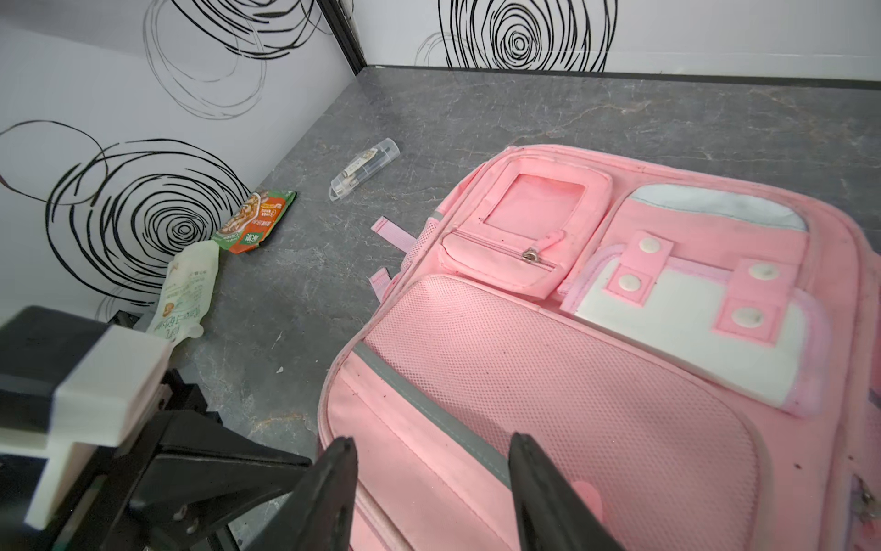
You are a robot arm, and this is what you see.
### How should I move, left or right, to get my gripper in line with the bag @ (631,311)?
Right

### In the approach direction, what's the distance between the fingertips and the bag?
10.0 cm

